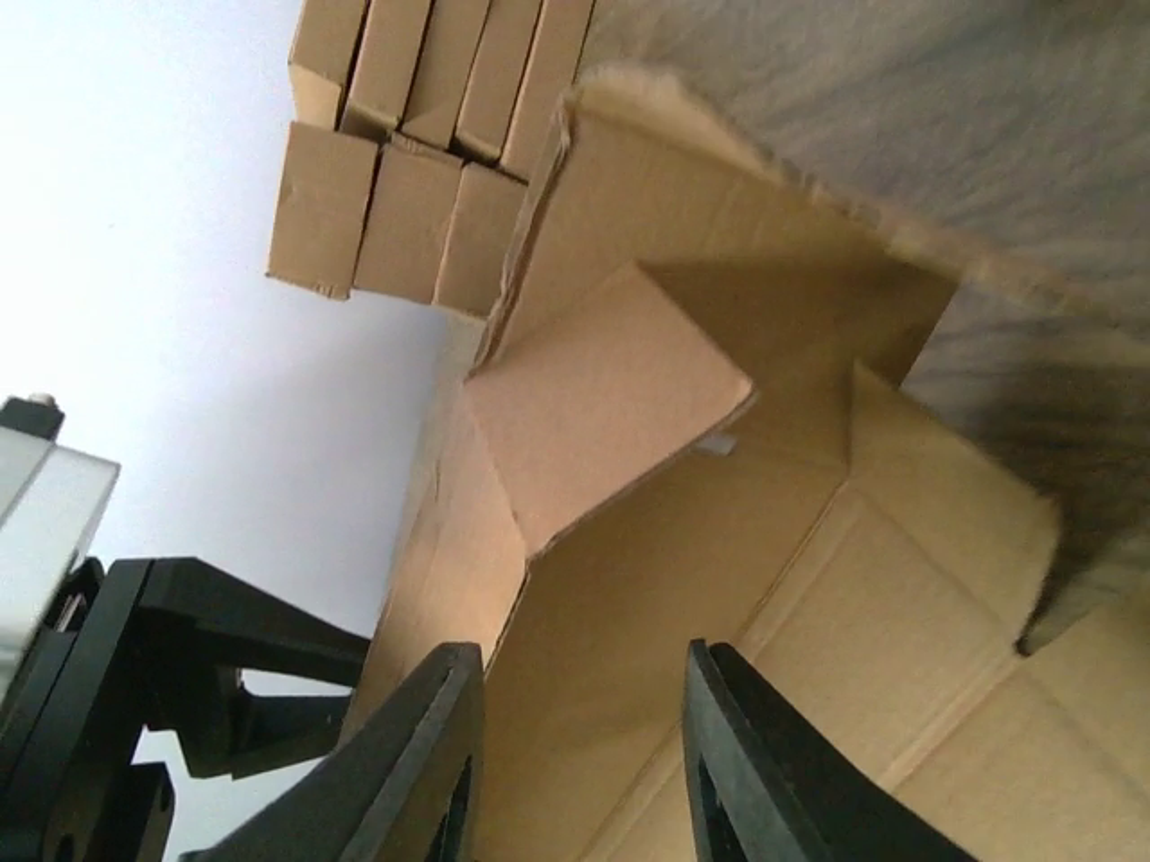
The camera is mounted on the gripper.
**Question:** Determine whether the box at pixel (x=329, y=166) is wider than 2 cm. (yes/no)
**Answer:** yes

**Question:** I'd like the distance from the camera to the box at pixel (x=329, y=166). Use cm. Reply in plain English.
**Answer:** Somewhere near 42.0 cm.

